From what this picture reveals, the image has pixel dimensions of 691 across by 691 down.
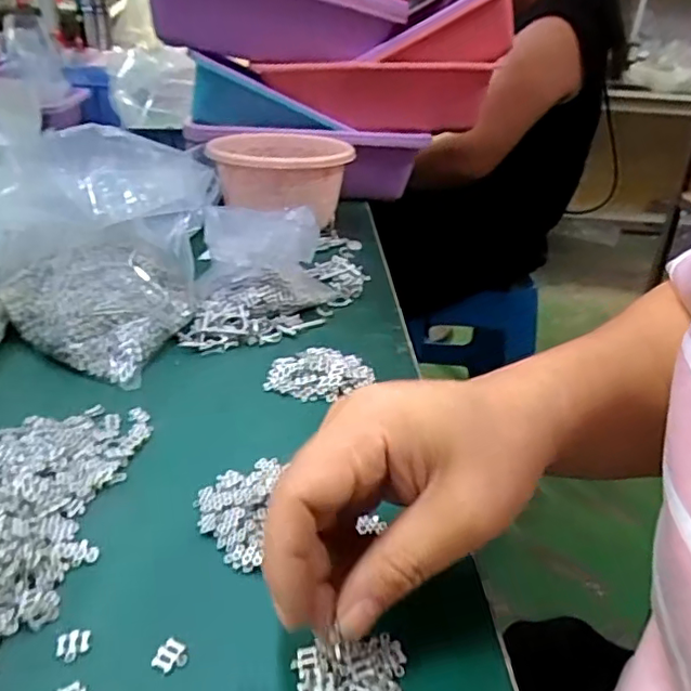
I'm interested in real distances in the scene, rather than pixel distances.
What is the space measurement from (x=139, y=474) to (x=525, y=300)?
102.5cm

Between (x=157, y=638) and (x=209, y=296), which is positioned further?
(x=209, y=296)

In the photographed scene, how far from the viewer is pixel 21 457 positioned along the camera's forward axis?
307 mm

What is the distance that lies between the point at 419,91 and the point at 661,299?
0.525 meters

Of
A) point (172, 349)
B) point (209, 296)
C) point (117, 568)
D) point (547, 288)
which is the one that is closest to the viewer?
point (117, 568)

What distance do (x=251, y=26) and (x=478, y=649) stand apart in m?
0.689

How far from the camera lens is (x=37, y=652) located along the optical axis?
22.0 cm

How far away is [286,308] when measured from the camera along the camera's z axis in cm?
47.3

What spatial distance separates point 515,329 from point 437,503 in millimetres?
1108

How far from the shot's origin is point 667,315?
0.971 ft

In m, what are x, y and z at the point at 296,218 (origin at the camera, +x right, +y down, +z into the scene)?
(-0.036, -0.093, 0.453)

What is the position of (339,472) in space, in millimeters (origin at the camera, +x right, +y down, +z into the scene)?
(-2, 40, 196)

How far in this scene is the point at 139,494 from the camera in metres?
0.297

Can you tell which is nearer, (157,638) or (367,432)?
(367,432)

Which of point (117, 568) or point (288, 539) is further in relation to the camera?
point (117, 568)

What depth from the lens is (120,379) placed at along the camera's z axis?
1.261 ft

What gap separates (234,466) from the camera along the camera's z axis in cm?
31.9

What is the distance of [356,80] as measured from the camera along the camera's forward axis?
70.2 cm

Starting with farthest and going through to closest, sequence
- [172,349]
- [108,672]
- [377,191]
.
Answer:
[377,191]
[172,349]
[108,672]

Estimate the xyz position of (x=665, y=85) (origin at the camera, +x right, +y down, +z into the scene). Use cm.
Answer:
(106.7, -86.9, 205.8)

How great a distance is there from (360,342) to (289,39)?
1.430 feet

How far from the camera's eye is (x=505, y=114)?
0.907 m

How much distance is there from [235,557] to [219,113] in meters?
0.610
